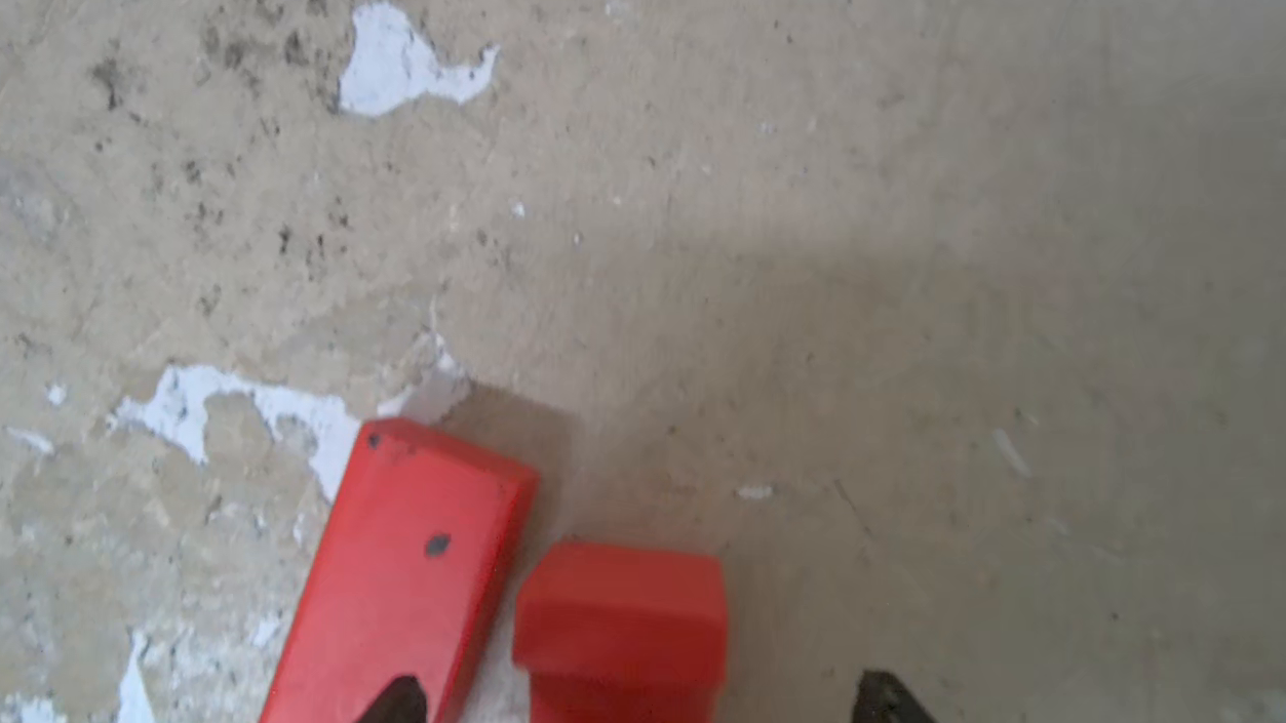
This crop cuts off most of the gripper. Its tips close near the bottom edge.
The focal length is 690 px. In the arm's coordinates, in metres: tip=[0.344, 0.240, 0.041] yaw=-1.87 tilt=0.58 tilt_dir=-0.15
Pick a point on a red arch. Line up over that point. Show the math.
Red arch: pixel (620, 638)
Going straight down, the gripper lands at: (633, 706)
Error right in the image ≈ -0.001 m
Error up in the image ≈ 0.009 m
Image right, in the arm's axes = (cos(yaw), sin(yaw)) = (cos(-1.87), sin(-1.87)) = (-0.295, -0.956)
Image up, in the arm's axes = (-sin(yaw), cos(yaw)) = (0.956, -0.295)
Move = error right × image right + error up × image up = -0.001 × (-0.295, -0.956) + 0.009 × (0.956, -0.295) = (0.009, -0.002) m
New position = tip + move = (0.344, 0.240) + (0.009, -0.002) = (0.353, 0.238) m
Length of the move = √(0.009² + (-0.002)²) = 0.009 m
Lined up before moving (within 0.02 m)? 0.009 < 0.02, so yes
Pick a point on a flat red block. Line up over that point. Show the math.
Flat red block: pixel (401, 597)
Going straight down, the gripper lands at: (633, 706)
Error right in the image ≈ -0.038 m
Error up in the image ≈ 0.010 m
Image right, in the arm's axes = (cos(yaw), sin(yaw)) = (cos(-1.87), sin(-1.87)) = (-0.295, -0.956)
Image up, in the arm's axes = (-sin(yaw), cos(yaw)) = (0.956, -0.295)
Move = error right × image right + error up × image up = -0.038 × (-0.295, -0.956) + 0.010 × (0.956, -0.295) = (0.021, 0.033) m
New position = tip + move = (0.344, 0.240) + (0.021, 0.033) = (0.365, 0.273) m
Length of the move = √(0.021² + 0.033²) = 0.039 m
Lined up before moving (within 0.02 m)? 0.039 ≥ 0.02, so no
